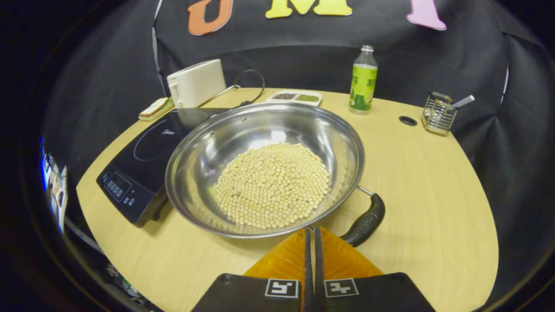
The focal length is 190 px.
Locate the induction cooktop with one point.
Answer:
(142, 164)

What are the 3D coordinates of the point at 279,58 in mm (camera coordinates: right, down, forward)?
(-11, -470, 675)

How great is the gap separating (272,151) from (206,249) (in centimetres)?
20.9

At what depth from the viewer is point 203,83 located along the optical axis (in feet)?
1.85

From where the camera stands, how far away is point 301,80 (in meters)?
0.71

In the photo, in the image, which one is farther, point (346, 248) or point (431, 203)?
point (431, 203)

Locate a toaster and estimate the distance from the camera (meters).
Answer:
(196, 83), 0.532 meters

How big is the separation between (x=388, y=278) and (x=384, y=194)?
208mm

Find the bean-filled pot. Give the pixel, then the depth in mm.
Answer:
[265, 169], 284 mm

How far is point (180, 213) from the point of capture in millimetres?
161

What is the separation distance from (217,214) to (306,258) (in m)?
0.16

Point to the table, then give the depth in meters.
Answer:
[426,195], 0.208 meters

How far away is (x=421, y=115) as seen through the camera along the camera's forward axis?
16.63 inches

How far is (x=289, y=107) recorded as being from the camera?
325 mm

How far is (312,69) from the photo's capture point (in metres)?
0.66

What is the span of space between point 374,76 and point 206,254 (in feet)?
1.70

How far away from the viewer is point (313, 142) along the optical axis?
0.993 feet

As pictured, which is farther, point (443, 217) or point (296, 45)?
point (296, 45)

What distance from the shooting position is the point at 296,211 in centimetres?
22.0

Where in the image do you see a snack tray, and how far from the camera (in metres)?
[292, 97], 0.532 metres

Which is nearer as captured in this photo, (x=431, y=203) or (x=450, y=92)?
(x=431, y=203)

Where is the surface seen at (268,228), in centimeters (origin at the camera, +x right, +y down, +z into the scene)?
(-1.4, 10.0, 20.4)

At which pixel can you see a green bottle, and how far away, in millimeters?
(363, 80), 369 millimeters
